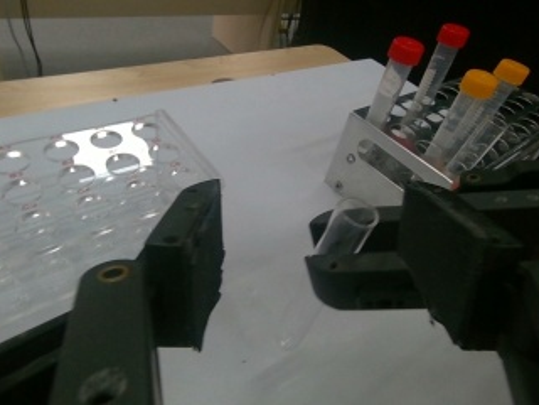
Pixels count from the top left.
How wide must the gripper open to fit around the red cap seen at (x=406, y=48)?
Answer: about 20 millimeters
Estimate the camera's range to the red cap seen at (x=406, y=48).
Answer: about 238 millimeters
